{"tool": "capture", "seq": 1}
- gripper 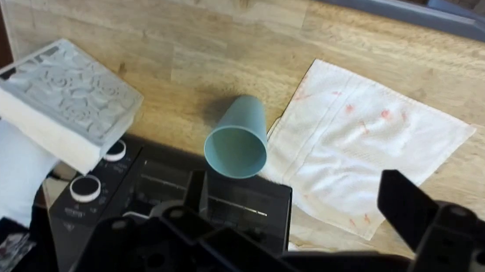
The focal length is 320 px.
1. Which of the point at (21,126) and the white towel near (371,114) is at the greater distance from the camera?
The white towel near (371,114)
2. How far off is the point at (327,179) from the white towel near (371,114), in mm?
~149 millimetres
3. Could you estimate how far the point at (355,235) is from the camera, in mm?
~674 millimetres
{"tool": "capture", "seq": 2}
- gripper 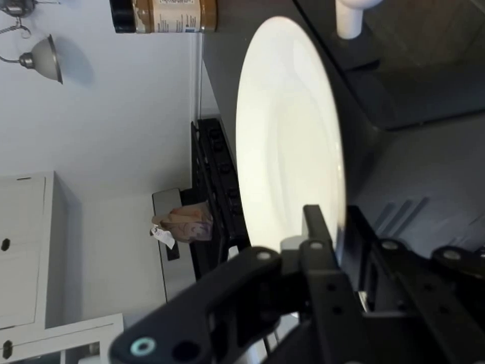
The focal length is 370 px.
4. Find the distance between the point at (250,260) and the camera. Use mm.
~117 millimetres
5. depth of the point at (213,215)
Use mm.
~1593 millimetres
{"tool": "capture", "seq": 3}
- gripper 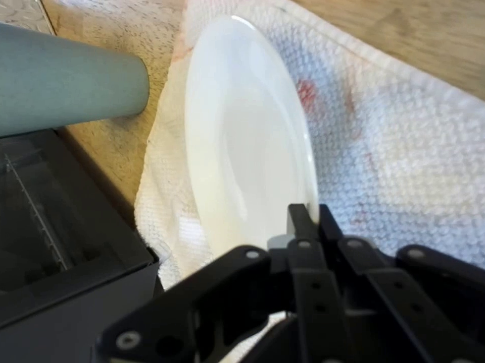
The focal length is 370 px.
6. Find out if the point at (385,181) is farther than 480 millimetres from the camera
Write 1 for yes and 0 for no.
0
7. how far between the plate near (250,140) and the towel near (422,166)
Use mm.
~103 millimetres
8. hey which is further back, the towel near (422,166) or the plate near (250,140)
The plate
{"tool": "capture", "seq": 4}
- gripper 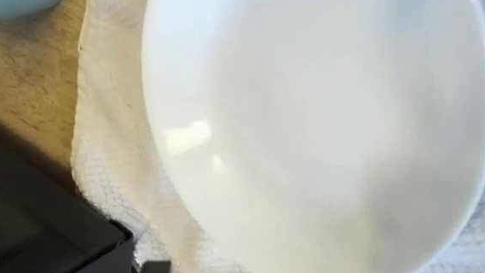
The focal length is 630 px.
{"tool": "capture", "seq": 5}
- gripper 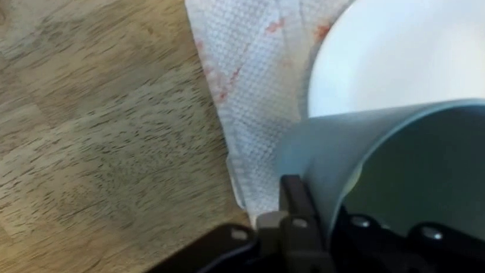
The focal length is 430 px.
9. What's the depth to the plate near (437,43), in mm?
~314 millimetres
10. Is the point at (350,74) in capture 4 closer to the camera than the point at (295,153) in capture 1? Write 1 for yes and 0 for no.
1
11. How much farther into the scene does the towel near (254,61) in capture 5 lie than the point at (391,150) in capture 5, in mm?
~87 millimetres
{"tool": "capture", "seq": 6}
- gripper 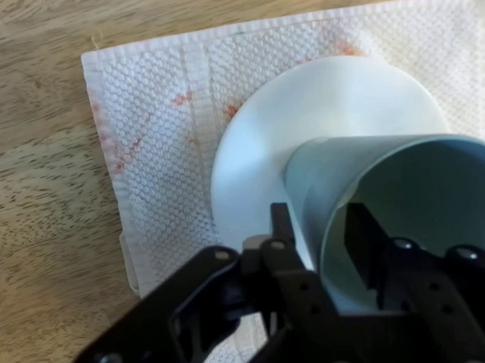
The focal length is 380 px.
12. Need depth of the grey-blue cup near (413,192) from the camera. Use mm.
~215 millimetres
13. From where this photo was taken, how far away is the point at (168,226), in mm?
~266 millimetres
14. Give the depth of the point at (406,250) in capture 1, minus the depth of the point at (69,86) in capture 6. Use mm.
437 millimetres
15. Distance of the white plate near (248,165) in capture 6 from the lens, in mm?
~257 millimetres
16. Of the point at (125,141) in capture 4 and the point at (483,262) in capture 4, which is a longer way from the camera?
The point at (125,141) in capture 4
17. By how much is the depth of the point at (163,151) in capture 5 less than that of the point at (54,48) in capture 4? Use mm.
61 millimetres
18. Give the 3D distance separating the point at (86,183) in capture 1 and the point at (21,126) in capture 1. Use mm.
~129 millimetres
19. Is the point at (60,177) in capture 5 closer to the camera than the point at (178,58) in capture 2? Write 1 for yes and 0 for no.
1
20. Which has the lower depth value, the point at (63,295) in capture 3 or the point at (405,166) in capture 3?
The point at (405,166) in capture 3
